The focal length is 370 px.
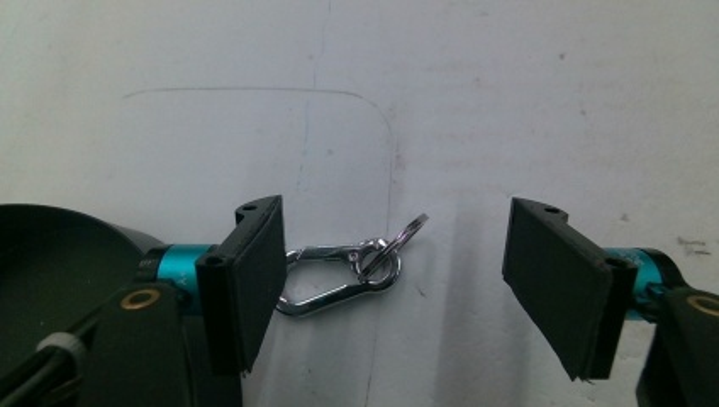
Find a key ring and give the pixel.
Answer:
(385, 255)

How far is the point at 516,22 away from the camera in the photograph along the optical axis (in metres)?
0.16

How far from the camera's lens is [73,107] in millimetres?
181

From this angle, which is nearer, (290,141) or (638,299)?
(638,299)

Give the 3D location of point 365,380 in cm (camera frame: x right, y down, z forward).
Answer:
(0.2, 5.9, 12.2)

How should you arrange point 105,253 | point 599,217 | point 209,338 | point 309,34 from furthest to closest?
point 309,34, point 105,253, point 599,217, point 209,338

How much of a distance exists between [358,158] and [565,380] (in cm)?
10.3

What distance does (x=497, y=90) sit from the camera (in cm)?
14.8

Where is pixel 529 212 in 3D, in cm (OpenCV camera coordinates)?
(4.1, 0.2, 8.8)

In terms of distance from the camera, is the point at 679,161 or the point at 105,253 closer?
the point at 679,161

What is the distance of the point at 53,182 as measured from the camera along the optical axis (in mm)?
168

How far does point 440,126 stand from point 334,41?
65mm

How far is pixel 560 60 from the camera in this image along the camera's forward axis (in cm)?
14.8

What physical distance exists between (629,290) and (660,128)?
0.10m

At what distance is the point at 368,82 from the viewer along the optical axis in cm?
15.9

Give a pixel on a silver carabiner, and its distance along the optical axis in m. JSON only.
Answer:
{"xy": [334, 273], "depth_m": 0.135}

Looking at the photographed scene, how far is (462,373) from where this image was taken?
0.12 m

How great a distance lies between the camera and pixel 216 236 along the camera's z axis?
14.7cm

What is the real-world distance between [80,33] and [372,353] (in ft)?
0.73
